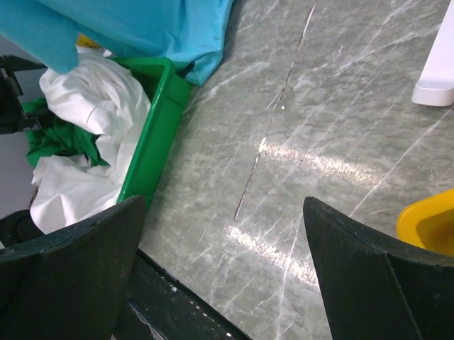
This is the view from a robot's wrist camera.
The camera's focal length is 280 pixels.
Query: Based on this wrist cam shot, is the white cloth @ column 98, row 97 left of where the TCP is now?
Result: Yes.
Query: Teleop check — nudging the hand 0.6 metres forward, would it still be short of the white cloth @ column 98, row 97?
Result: No.
